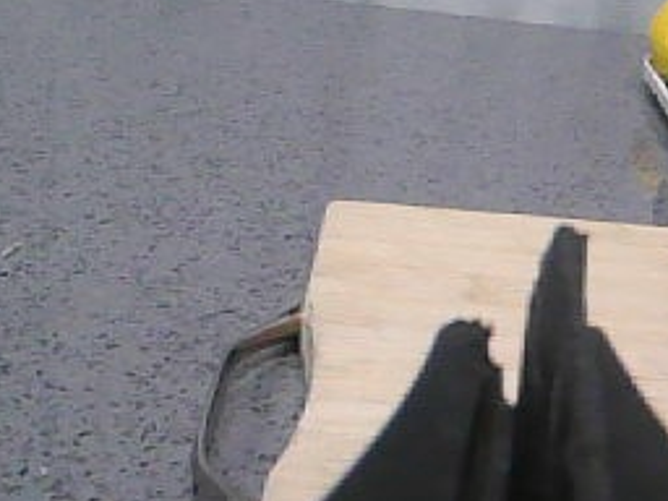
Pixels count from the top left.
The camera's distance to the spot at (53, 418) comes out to 33.0 centimetres.
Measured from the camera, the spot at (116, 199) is 46.3 centimetres away.
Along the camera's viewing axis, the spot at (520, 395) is 12.9 centimetres out.
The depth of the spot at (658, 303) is 37.3 centimetres.
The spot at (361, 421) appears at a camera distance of 30.5 centimetres.
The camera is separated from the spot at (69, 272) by 40.7 centimetres.
